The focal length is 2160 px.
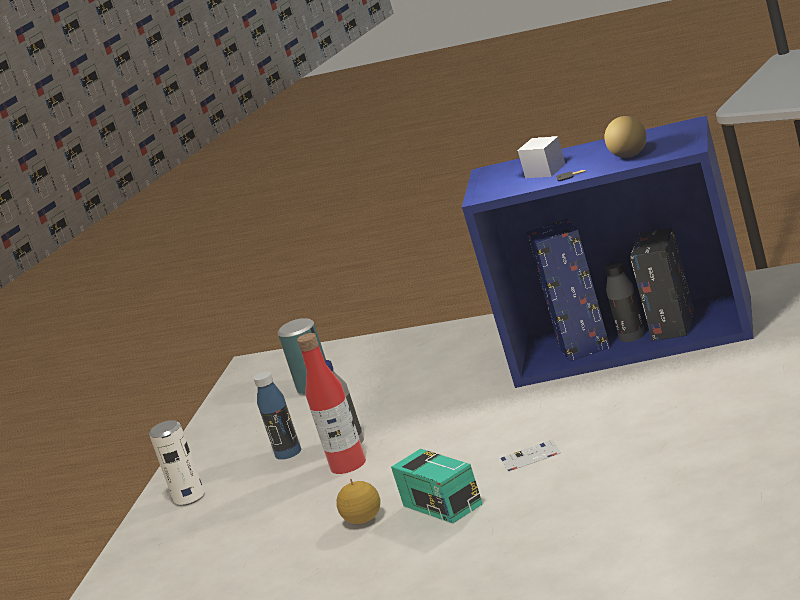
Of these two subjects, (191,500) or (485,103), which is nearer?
(191,500)

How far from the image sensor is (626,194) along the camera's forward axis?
358.3 centimetres

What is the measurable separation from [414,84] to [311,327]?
4088 millimetres

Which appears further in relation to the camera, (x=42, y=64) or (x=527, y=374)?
(x=42, y=64)

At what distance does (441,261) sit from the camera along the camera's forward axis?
6018 mm

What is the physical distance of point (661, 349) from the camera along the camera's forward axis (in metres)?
3.499

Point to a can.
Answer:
(176, 462)

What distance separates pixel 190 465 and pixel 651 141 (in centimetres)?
91.0

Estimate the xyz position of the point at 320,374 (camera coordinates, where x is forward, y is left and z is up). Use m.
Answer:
(3.394, 0.125, -0.117)

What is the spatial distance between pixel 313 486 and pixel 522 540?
0.478 m

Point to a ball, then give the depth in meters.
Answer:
(625,137), 3.392 meters

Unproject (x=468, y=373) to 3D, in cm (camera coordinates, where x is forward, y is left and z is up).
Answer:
(366.7, -11.7, -12.5)

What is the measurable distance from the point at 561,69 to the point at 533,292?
3.813 metres

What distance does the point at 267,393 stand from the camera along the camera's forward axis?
11.552 ft

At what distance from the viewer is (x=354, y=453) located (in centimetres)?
343.8

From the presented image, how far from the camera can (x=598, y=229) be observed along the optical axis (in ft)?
11.856

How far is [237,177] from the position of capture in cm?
731.1

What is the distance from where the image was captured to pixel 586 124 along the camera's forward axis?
22.199 ft

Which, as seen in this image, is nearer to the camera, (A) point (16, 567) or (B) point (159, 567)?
(B) point (159, 567)
